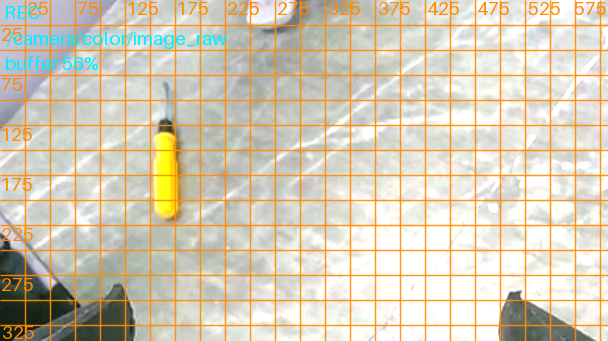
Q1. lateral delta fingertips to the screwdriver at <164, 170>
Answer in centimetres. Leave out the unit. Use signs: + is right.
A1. -14.6

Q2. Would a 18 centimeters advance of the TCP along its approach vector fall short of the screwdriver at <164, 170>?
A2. Yep

